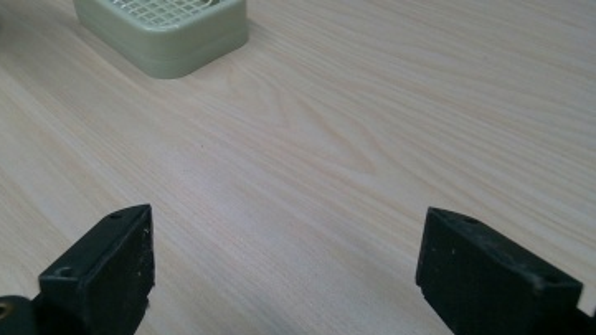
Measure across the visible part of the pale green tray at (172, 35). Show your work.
Actual span ~ 9.9 cm
Opposite edges: (103, 39), (246, 39)
Span in the image = 246 - 103 = 143 px
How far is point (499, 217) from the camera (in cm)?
17.4
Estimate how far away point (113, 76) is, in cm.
23.2
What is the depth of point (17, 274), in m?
0.155
